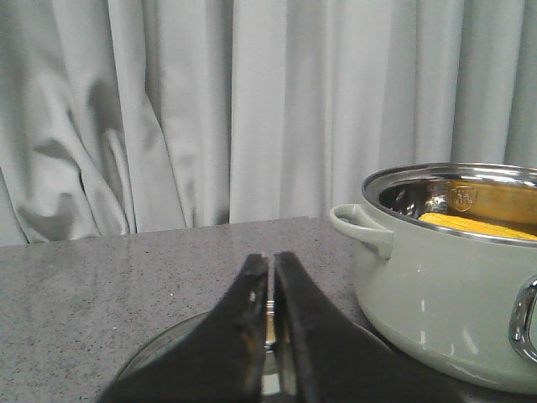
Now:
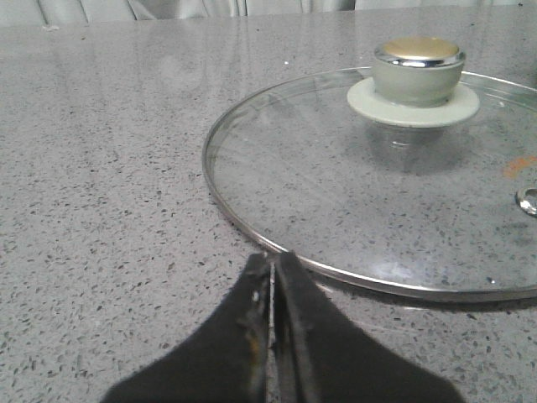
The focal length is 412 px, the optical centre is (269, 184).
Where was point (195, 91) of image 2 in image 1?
[88, 339]
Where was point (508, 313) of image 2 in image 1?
out of view
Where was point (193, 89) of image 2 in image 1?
[86, 337]
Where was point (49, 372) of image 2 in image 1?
out of view
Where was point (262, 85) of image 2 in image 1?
[150, 325]
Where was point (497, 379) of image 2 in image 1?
out of view
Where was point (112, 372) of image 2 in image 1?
out of view
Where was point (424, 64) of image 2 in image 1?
hidden
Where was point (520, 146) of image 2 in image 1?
hidden
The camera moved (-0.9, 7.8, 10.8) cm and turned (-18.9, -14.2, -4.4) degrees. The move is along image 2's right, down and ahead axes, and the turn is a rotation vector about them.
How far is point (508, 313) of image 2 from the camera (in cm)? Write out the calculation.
In image 1: out of view, so can't triangulate
Depth ≈ 15.8 cm
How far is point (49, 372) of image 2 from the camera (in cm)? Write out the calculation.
In image 1: out of view, so can't triangulate
Depth ≈ 14.8 cm
